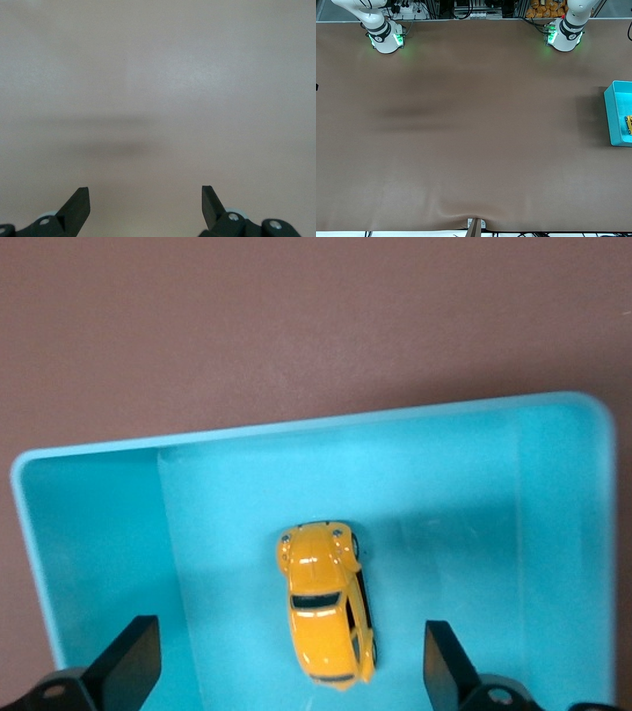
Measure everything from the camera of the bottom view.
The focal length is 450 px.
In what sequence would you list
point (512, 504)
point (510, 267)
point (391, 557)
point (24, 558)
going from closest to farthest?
point (510, 267) < point (512, 504) < point (391, 557) < point (24, 558)

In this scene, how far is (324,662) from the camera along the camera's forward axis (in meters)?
0.257

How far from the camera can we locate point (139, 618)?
0.146m

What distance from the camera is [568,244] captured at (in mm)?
223

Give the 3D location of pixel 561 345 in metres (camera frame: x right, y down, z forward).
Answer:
(0.128, -0.067, 0.232)

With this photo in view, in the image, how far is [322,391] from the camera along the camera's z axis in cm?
26.3

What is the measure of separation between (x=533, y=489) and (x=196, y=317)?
8.45 inches

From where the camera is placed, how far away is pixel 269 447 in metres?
0.278

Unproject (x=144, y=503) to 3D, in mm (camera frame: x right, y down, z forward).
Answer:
(-107, 18, 280)

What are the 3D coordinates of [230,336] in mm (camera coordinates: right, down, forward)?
(-51, -82, 269)

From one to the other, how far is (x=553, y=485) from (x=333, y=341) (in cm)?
13.8

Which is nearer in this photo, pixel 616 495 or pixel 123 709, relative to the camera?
pixel 123 709

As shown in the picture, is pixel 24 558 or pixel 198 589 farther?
pixel 24 558

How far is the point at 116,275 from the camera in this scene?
27.7 cm

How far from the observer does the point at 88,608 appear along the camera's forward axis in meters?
0.231

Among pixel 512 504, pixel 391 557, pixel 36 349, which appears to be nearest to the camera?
pixel 512 504

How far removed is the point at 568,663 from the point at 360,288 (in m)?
0.215

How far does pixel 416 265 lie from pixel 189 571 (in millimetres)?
236

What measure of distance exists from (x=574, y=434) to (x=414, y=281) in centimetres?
12.2

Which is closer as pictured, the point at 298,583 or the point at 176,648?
the point at 298,583

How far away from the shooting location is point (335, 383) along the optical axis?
261 millimetres

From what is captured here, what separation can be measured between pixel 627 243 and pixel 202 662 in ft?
1.165

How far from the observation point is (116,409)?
295 mm
